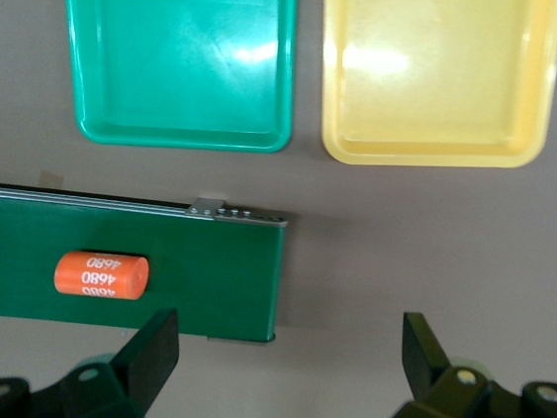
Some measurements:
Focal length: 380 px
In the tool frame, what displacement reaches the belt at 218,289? 10.5 cm left, 10.0 cm down, 27.7 cm forward
